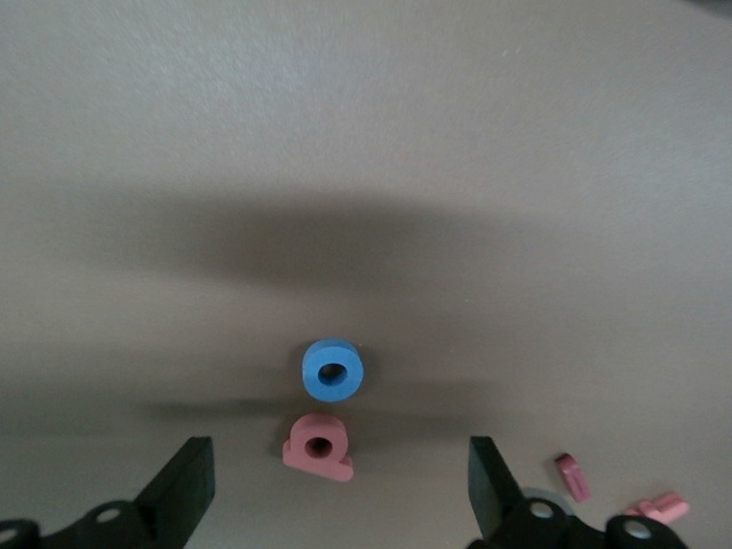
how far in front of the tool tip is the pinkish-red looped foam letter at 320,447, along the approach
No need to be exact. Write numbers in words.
thirty millimetres

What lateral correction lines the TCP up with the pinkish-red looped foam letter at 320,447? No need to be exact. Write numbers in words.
left by eleven millimetres

